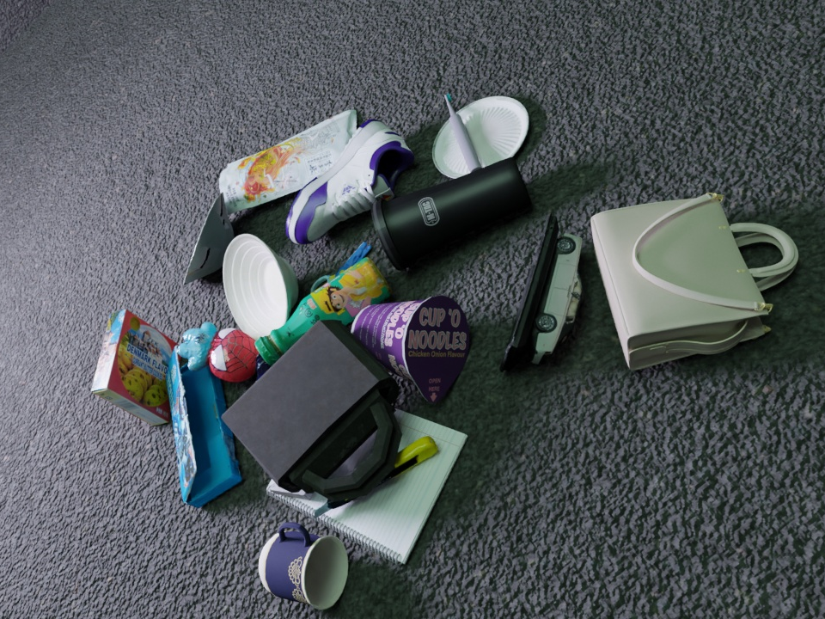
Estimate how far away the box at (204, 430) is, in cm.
120.0
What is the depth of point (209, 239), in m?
1.349
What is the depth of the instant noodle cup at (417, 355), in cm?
104.5
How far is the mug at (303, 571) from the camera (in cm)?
96.8
